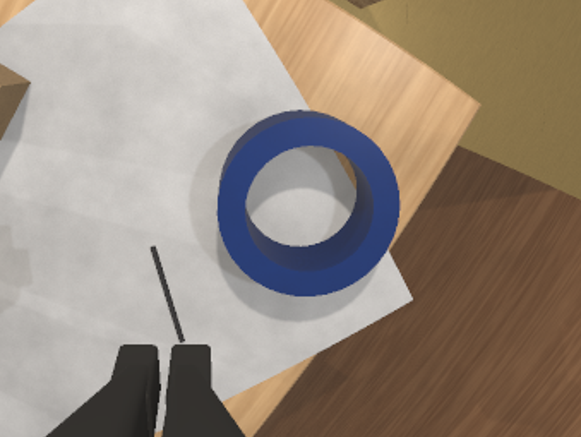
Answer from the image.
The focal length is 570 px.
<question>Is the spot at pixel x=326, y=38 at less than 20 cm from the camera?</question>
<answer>no</answer>
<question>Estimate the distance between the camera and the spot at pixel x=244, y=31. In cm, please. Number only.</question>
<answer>34.4</answer>
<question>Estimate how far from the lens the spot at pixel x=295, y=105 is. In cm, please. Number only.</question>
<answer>36.0</answer>
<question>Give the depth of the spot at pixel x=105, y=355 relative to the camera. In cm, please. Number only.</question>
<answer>39.6</answer>
